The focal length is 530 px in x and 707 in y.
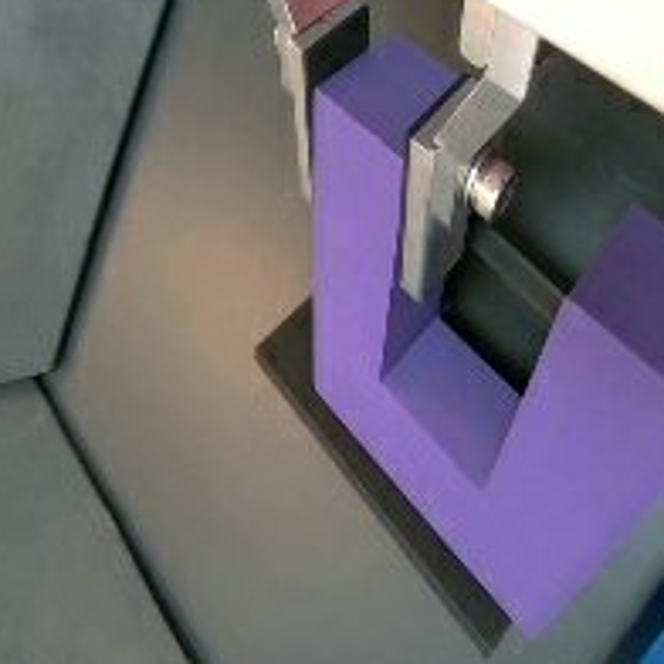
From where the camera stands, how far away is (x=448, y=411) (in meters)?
0.161

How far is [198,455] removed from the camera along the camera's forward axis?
0.286 meters

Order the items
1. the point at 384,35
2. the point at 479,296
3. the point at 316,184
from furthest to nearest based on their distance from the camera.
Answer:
the point at 384,35 > the point at 479,296 > the point at 316,184

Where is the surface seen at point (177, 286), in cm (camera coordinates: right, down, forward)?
(-8.3, -1.9, 28.9)

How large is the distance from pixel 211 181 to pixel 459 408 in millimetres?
169

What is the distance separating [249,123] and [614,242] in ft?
0.636

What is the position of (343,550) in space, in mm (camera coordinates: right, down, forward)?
(6, 74, 240)

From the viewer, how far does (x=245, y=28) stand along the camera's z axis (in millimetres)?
258

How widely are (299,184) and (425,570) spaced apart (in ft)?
0.453

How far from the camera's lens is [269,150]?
253mm

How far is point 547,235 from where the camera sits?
18.8 cm

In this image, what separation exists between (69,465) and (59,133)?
15.0 centimetres

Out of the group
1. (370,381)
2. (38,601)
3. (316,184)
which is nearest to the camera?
(316,184)

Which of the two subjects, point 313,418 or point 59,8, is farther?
point 59,8

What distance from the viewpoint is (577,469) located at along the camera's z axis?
114mm

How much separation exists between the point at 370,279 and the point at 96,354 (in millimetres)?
244

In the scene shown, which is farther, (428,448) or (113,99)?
(113,99)

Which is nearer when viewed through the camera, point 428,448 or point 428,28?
point 428,448

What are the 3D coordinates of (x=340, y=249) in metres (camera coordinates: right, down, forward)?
(0.002, -0.017, 0.147)

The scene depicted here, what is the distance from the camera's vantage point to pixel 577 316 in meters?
0.097

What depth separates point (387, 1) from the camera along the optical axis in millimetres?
217

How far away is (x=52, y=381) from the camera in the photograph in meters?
0.356

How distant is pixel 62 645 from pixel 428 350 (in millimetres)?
246
